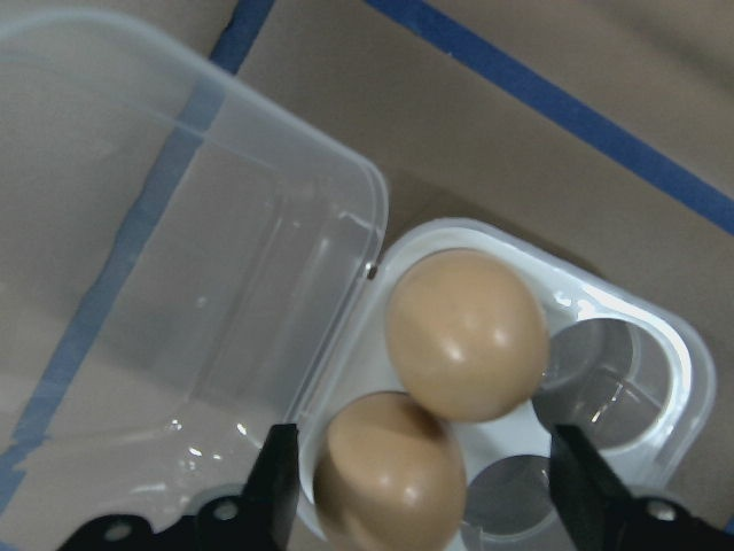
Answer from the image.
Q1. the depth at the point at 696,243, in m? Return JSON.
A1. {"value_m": 0.181}

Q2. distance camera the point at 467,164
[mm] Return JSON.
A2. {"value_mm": 178}

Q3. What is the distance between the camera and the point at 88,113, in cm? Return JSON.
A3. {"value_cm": 17.5}

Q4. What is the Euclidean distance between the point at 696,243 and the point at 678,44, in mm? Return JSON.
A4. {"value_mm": 66}

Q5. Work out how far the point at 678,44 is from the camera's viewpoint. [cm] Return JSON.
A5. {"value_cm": 17.2}

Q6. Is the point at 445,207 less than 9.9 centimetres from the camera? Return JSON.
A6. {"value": false}

